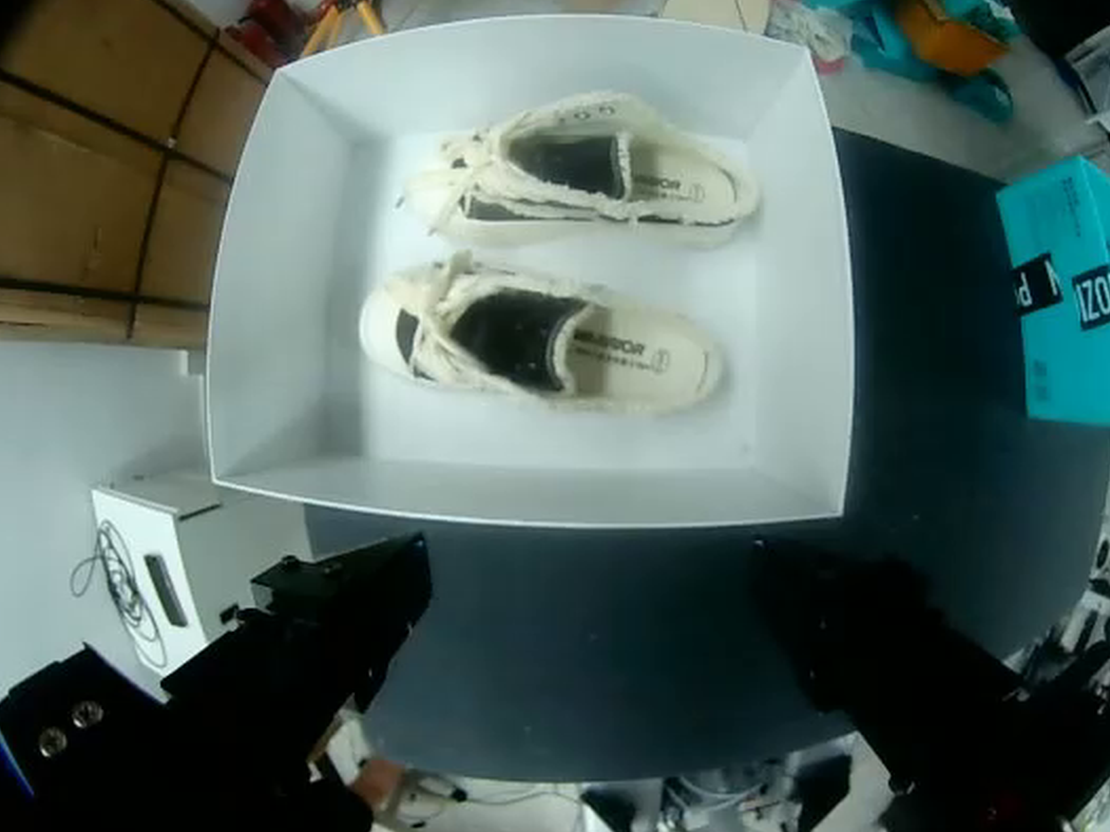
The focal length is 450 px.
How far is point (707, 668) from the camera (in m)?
0.35
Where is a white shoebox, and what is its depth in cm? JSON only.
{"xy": [317, 425], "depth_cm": 32.9}
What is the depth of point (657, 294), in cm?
34.3
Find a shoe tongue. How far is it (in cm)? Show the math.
Position in the image: (515, 330)
Opposite edges: (508, 378), (522, 293)
Size in the image = √((522 − 508)² + (378 − 293)²) = 86 px
Physical size ≈ 5.6 cm
Depth = focal length × physical size / size in the image = 450 × 5.6 / 86 = 29.3 cm
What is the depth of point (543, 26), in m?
0.21
